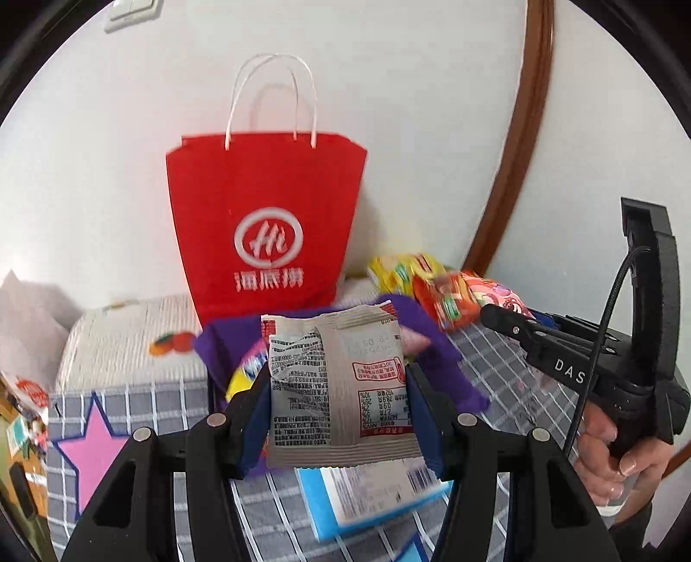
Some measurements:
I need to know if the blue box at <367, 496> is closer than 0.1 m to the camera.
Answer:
Nope
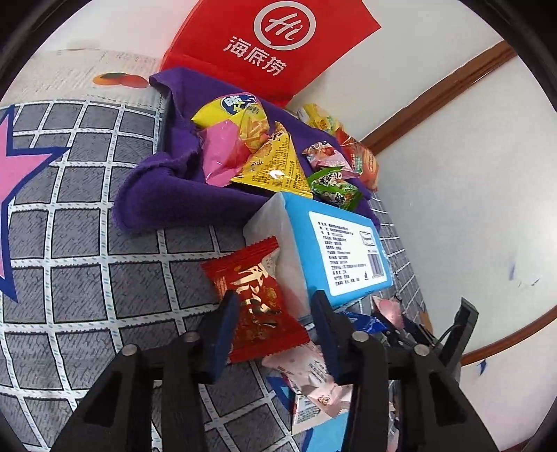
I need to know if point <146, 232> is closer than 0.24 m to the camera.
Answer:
Yep
